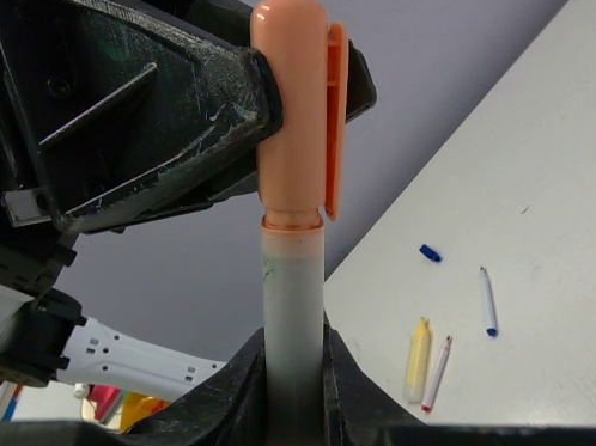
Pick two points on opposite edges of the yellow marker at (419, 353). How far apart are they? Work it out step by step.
Actual size ≈ 10.3 cm
Edge pixels: (411, 402), (425, 318)
Apparent size = sqrt((425 - 411)^2 + (402 - 318)^2) = 85 px
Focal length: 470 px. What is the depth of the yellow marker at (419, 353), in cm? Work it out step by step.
Distance from the camera = focal length * actual size / apparent size = 470 * 10.3 / 85 = 57.0 cm
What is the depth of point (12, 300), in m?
0.333
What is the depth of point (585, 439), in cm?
3.4
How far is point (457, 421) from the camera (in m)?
0.482
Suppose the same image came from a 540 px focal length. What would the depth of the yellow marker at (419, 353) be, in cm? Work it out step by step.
Distance from the camera = focal length * actual size / apparent size = 540 * 10.3 / 85 = 65.4 cm
